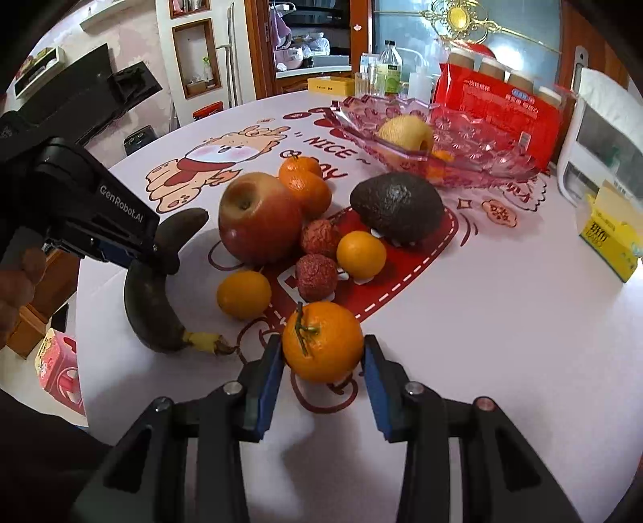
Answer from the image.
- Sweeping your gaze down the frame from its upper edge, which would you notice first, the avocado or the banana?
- the avocado
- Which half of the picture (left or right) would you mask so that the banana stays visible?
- right
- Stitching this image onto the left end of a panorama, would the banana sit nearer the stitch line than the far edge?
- no
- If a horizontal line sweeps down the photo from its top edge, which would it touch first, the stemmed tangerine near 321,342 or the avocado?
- the avocado
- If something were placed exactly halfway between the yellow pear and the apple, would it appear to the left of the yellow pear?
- yes
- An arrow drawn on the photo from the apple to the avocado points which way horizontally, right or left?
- right
